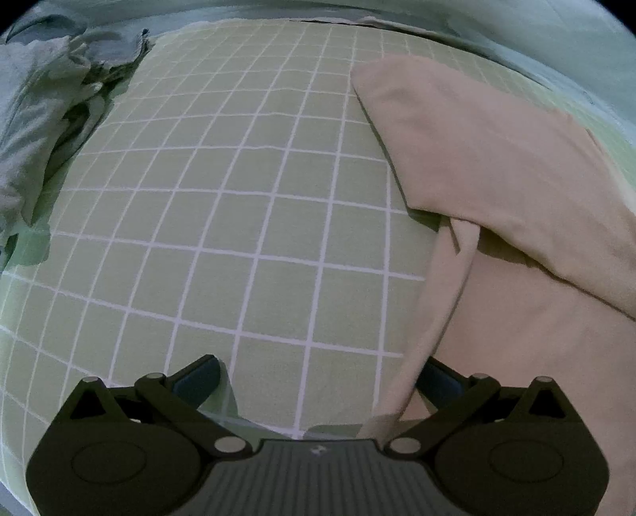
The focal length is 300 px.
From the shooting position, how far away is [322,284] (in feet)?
0.526

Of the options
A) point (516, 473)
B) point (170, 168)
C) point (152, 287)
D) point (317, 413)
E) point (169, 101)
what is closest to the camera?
point (516, 473)

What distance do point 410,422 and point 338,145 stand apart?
188 mm

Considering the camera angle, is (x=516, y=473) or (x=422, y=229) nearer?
(x=516, y=473)

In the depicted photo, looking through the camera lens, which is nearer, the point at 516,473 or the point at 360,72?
the point at 516,473

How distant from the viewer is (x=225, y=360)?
143 millimetres

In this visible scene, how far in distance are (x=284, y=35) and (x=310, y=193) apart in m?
0.314

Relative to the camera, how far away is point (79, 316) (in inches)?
5.81

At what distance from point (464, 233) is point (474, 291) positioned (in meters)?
0.036

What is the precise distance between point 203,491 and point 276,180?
182 millimetres

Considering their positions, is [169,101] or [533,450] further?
[169,101]

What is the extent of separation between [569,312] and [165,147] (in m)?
0.323

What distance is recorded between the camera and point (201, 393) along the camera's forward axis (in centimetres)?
11.5

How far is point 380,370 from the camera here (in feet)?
0.467

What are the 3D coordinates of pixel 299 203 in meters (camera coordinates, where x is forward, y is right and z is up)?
(0.181, -0.009, 0.054)

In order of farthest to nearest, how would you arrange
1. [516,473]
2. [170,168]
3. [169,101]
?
[169,101] > [170,168] > [516,473]

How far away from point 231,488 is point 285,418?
89mm

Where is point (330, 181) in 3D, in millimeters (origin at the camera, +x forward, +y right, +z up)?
(188, 10, 72)

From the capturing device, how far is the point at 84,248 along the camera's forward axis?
167mm

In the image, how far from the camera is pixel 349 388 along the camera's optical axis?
0.456ft

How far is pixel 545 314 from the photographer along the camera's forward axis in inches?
5.64

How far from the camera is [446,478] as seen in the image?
0.047 m

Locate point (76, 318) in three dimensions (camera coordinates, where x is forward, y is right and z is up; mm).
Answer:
(147, -153, -18)
